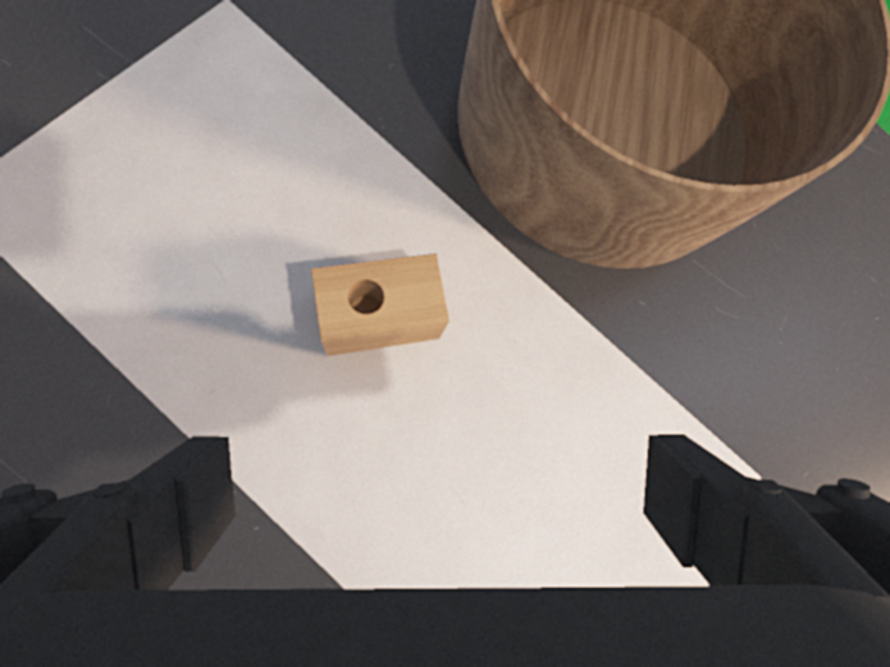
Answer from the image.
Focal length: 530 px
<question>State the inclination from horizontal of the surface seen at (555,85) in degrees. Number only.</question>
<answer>0</answer>
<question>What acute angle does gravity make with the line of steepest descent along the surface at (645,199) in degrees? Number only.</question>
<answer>0</answer>
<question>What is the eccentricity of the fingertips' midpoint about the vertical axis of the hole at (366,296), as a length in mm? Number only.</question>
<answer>85</answer>
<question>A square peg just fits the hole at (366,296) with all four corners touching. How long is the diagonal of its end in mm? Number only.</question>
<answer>18</answer>
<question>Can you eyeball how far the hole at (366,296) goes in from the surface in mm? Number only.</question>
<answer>28</answer>
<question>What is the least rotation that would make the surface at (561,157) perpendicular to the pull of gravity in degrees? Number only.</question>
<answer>90</answer>
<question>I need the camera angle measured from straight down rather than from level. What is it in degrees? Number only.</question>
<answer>15</answer>
